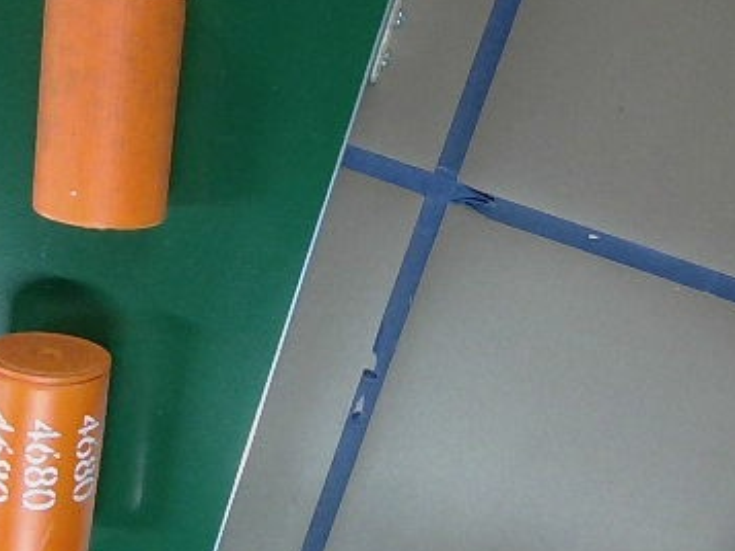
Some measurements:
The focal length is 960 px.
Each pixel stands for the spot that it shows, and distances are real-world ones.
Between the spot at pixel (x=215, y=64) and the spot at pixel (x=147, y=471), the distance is 16 cm.
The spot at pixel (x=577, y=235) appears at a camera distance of 41 cm.
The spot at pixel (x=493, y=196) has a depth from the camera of 41 cm.
